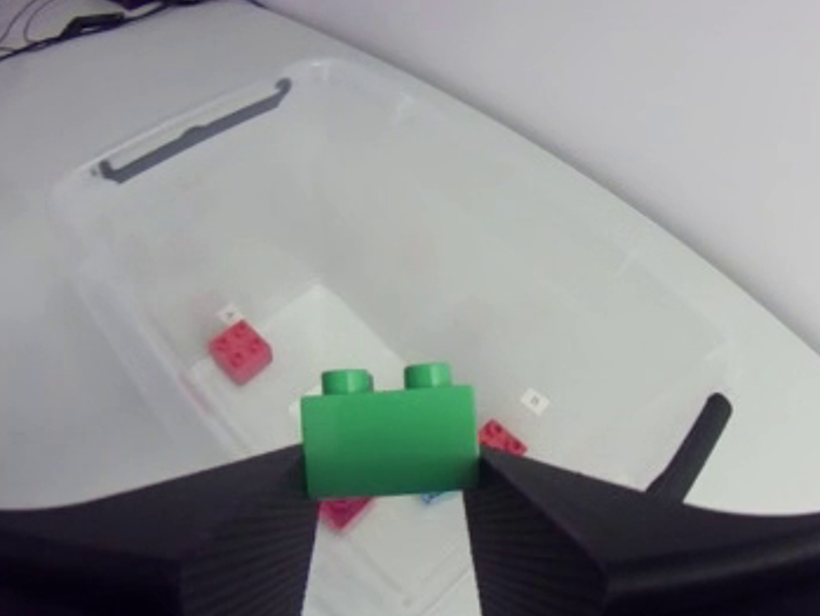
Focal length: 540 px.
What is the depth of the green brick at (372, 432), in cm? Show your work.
Physical span ≈ 3.3 cm
Edges: (300, 437), (479, 427)
Span in pixels = √((479 - 300)² + (437 - 427)²) = 179 px
Depth = focal length × physical span / span in pixels = 540 × 3.3 / 179 = 10.0 cm
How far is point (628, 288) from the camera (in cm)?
22.1
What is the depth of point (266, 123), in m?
0.289
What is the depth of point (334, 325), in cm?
39.2
